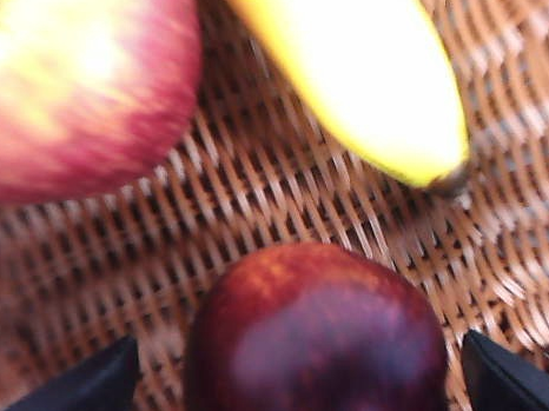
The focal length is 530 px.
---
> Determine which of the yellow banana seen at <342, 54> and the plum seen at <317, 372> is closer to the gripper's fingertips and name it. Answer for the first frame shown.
the plum
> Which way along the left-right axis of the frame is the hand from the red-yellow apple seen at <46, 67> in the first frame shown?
right
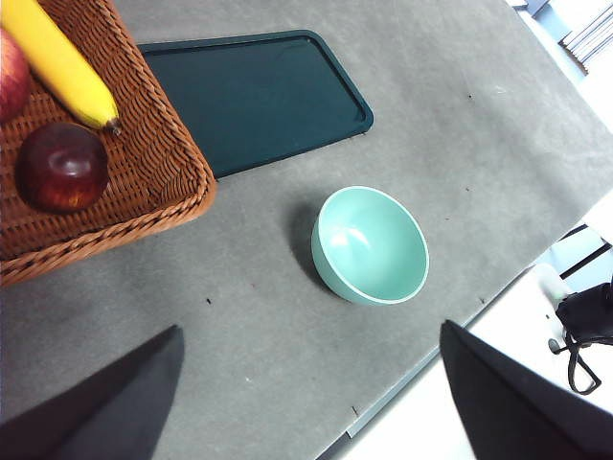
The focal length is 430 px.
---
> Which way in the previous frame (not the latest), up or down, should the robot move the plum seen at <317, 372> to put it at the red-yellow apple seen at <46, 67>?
up
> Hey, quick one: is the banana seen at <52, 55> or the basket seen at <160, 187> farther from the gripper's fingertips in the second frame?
the banana
